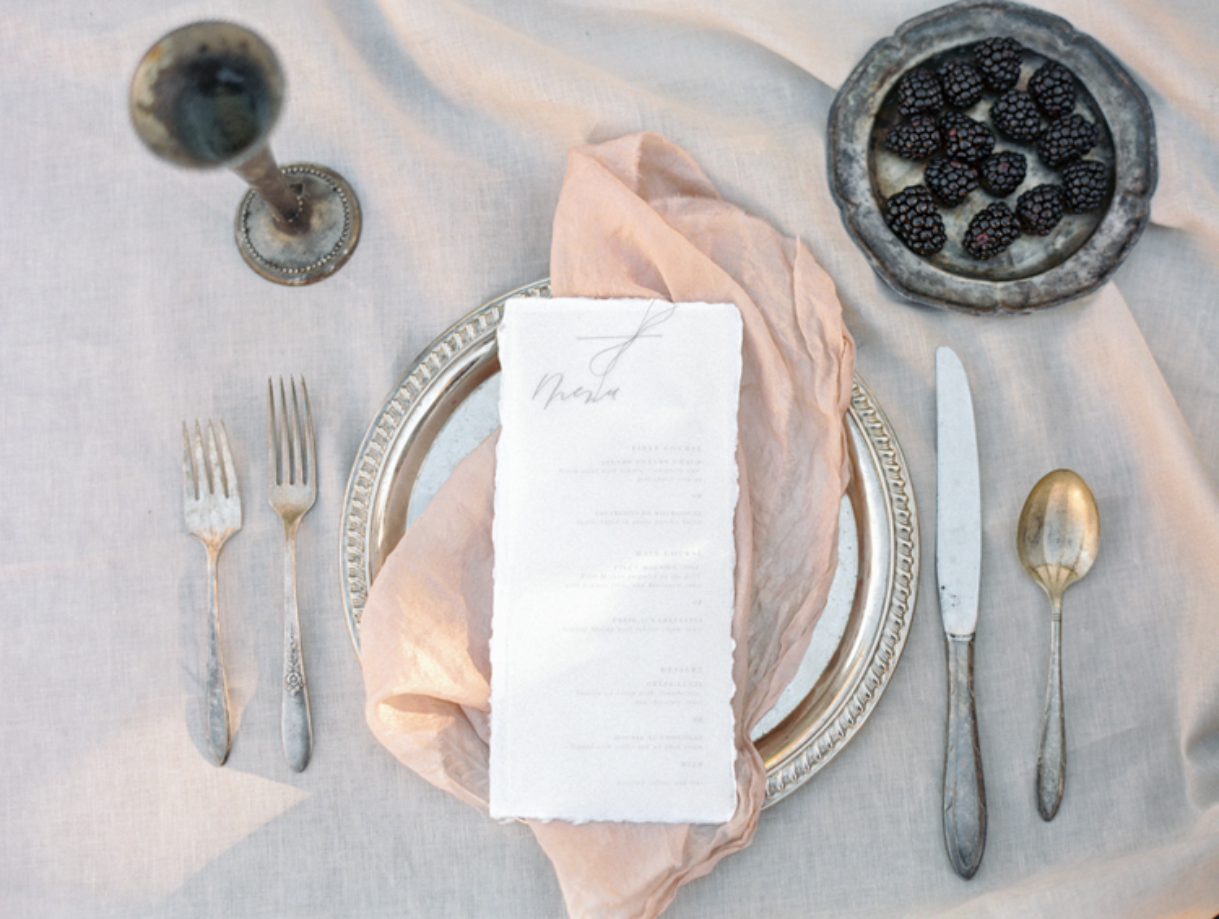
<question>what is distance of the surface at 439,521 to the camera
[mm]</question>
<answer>555 mm</answer>
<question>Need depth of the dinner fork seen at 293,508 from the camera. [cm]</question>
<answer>58.1 cm</answer>
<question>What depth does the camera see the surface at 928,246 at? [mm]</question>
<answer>577 mm</answer>
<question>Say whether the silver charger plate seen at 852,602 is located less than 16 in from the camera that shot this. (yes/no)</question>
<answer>no</answer>
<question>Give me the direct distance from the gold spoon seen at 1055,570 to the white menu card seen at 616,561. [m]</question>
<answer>0.206 m</answer>
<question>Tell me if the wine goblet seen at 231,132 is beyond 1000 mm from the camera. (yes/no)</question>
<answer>no</answer>
